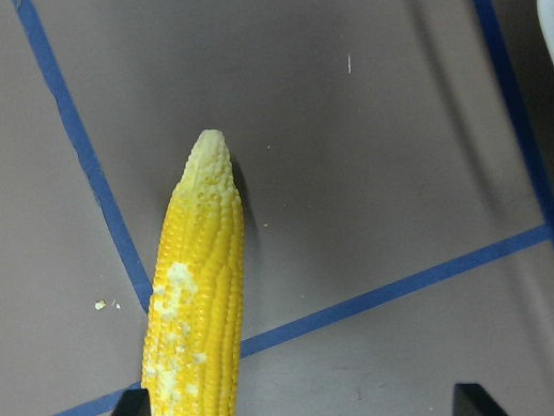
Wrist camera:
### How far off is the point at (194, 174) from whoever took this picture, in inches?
About 9.9 inches from the camera.

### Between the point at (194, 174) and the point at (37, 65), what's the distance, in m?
Approximately 0.108 meters.

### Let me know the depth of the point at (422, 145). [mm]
The camera is 292 millimeters from the point at (422, 145).

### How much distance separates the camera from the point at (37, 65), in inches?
It's about 10.5 inches away.

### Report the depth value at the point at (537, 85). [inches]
Roughly 11.6 inches from the viewpoint.

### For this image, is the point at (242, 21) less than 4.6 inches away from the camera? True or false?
false

